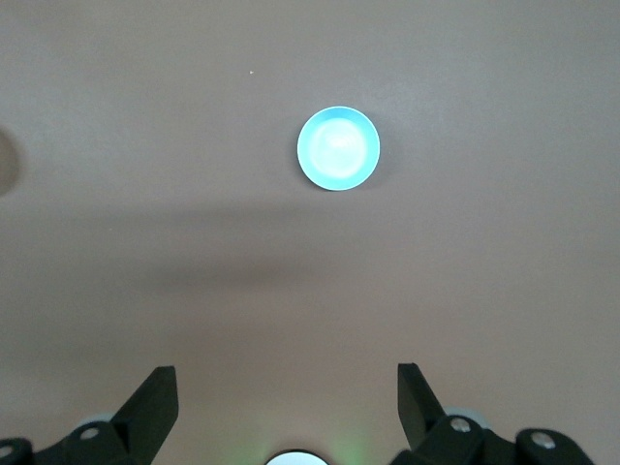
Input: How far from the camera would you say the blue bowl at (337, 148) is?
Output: 0.578 metres
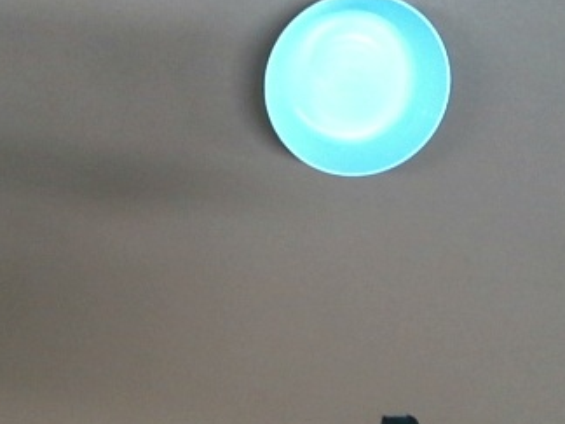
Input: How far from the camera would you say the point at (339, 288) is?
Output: 0.524 metres
